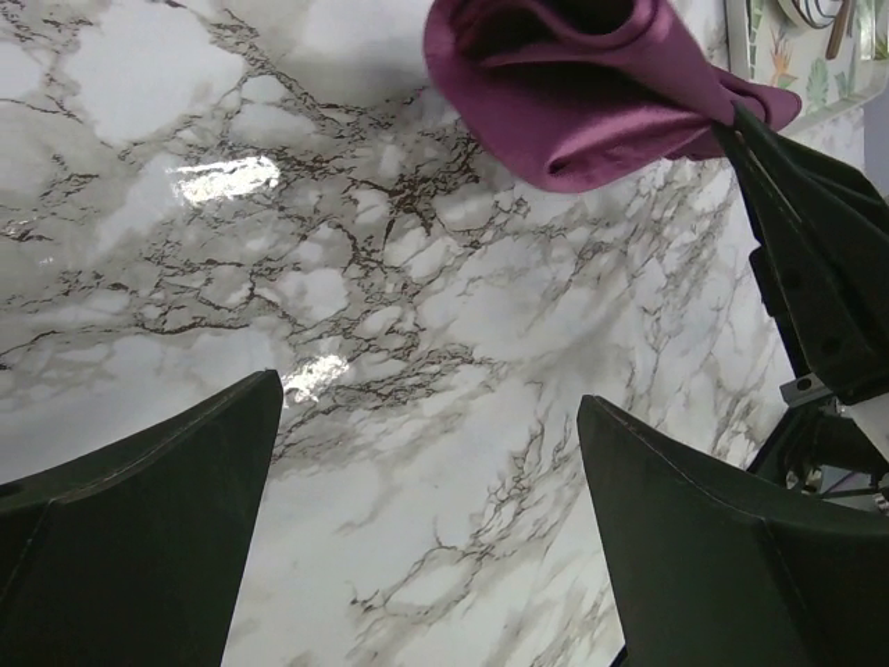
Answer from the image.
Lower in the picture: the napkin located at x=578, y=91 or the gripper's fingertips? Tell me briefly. In the picture, the gripper's fingertips appear lower than the napkin located at x=578, y=91.
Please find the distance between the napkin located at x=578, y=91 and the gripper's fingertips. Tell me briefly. 5.0 in.
